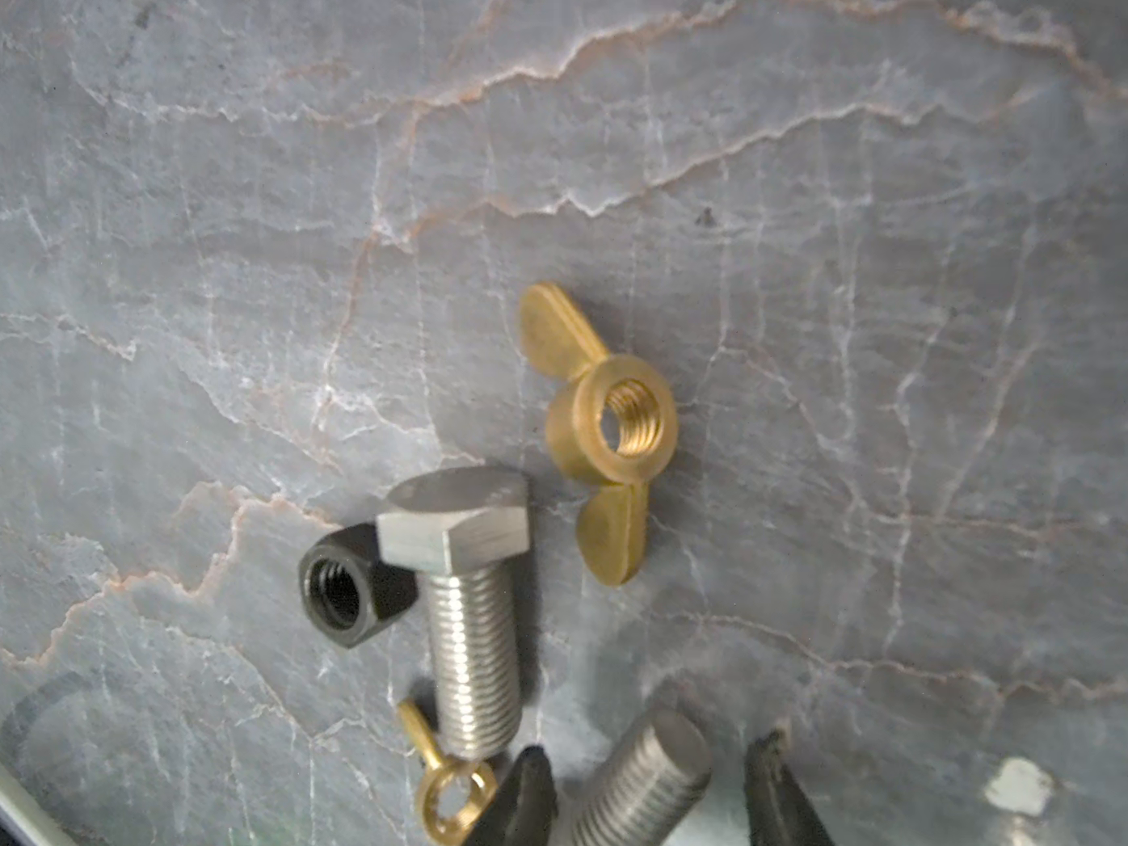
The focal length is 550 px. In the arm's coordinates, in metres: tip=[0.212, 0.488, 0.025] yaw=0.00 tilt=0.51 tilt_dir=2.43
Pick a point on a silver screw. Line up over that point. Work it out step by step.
Silver screw: pixel (648, 782)
Going straight down, the gripper lands at: (636, 778)
Error right in the picture ≈ 0.004 m
Error up in the picture ≈ 0.003 m
Picture right, in the arm's axes = (cos(yaw), sin(yaw)) = (cos(0.00), sin(0.00)) = (1.000, 0.000)
Picture up, in the arm's axes = (-sin(yaw), cos(yaw)) = (0.000, 1.000)
Move = error right * picture right + error up * picture up = 0.004 * (1.000, 0.000) + 0.003 * (0.000, 1.000) = (0.004, 0.003) m
Target = tip + move = (0.212, 0.488) + (0.004, 0.003) = (0.216, 0.491) m
Length of the move = sqrt(0.004^2 + 0.003^2) = 0.005 m
Lined up before moving (within 0.02 m)? 0.005 < 0.02, so yes
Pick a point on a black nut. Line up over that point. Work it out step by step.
Black nut: pixel (357, 594)
Going straight down, the gripper lands at: (636, 778)
Error right in the picture ≈ -0.069 m
Error up in the picture ≈ 0.020 m
Picture right, in the arm's axes = (cos(yaw), sin(yaw)) = (cos(0.00), sin(0.00)) = (1.000, 0.000)
Picture up, in the arm's axes = (-sin(yaw), cos(yaw)) = (0.000, 1.000)
Move = error right * picture right + error up * picture up = -0.069 * (1.000, 0.000) + 0.020 * (0.000, 1.000) = (-0.069, 0.020) m
Target = tip + move = (0.212, 0.488) + (-0.069, 0.020) = (0.143, 0.508) m
Length of the move = sqrt((-0.069)^2 + 0.020^2) = 0.072 m
Lined up before moving (within 0.02 m)? 0.072 >= 0.02, so no
